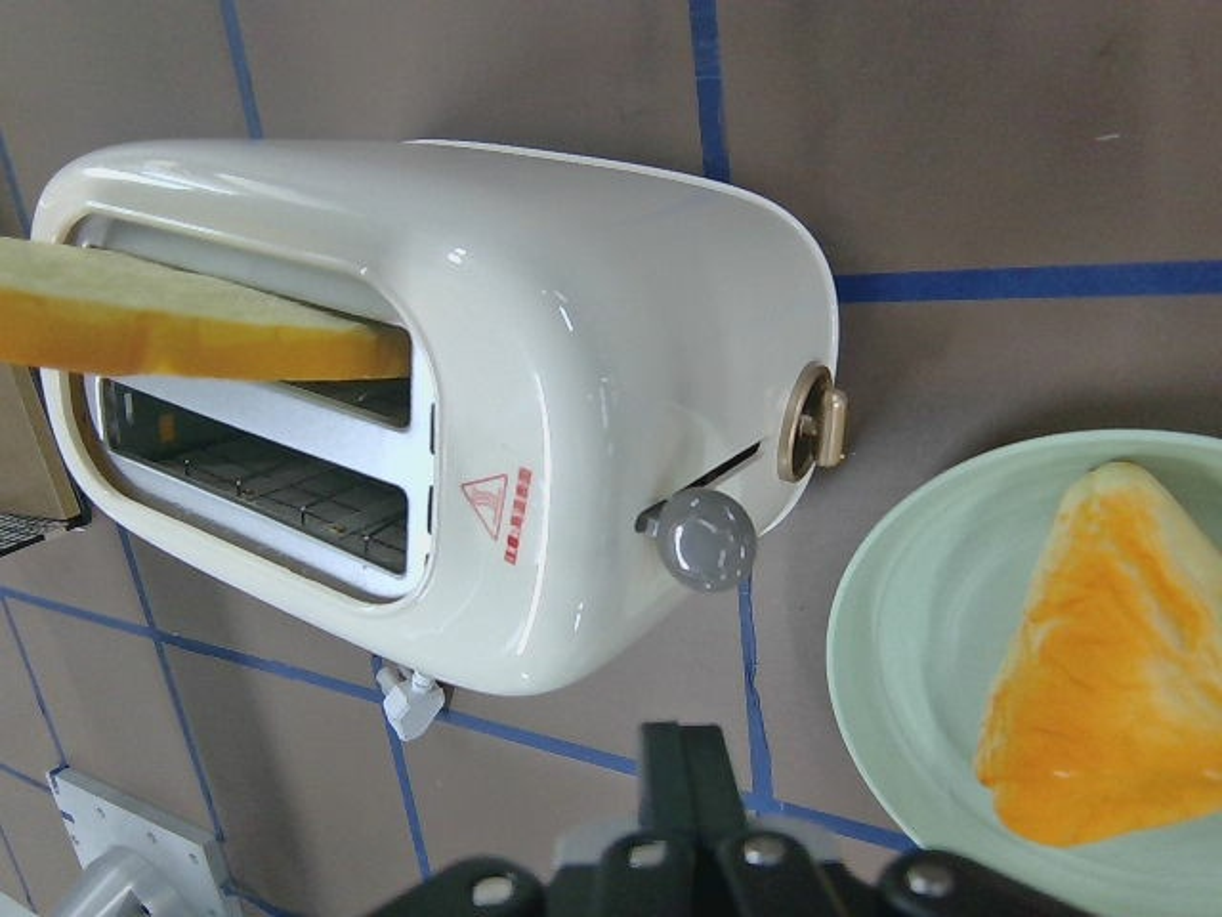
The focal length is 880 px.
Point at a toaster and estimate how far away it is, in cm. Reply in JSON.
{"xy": [617, 325], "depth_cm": 20.1}
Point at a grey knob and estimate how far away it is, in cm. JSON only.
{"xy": [707, 530], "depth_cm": 19.5}
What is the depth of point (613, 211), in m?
0.24
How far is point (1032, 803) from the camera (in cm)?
30.1
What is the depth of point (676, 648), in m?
0.41
